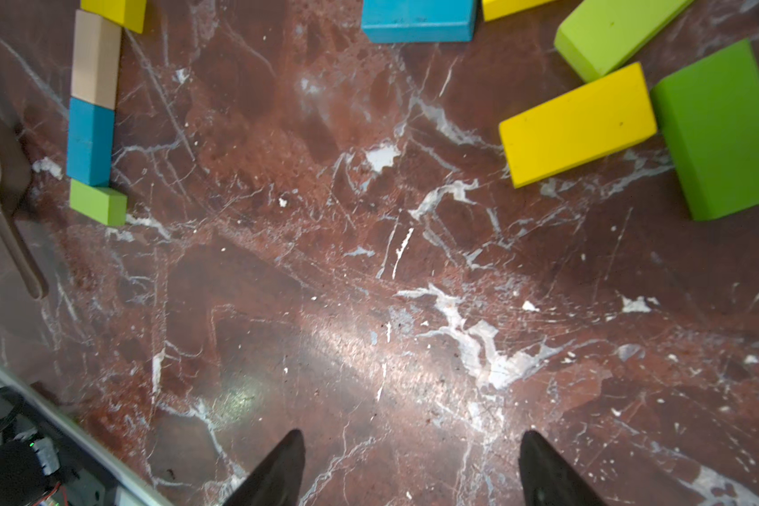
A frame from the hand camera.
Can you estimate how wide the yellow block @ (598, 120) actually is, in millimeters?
About 31 millimetres, judging by the image.
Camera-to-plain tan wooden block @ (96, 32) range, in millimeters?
227 millimetres, roughly.
